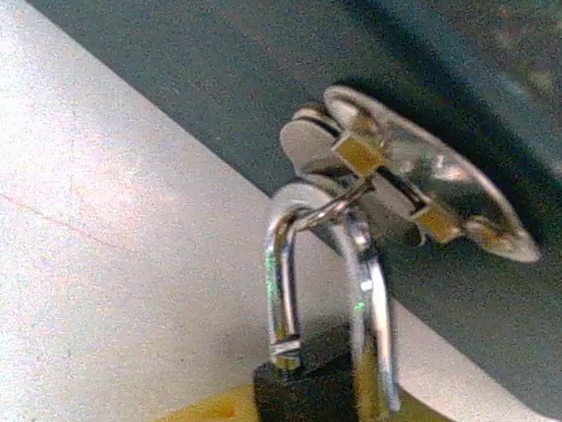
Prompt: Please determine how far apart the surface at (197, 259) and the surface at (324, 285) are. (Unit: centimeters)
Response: 2.7 cm

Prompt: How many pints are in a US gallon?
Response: There are eight US pints in a US gallon.

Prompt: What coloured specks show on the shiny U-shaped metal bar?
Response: Green specks

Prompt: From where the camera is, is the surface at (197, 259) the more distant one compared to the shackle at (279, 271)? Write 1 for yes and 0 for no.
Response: 1

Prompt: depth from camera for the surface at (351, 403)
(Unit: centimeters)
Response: 8.3 cm

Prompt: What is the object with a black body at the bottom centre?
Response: It is a padlock.

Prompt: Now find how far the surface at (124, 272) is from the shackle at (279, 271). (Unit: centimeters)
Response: 3.6 cm

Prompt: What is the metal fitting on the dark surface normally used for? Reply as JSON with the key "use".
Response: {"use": "holding a door or lid shut"}

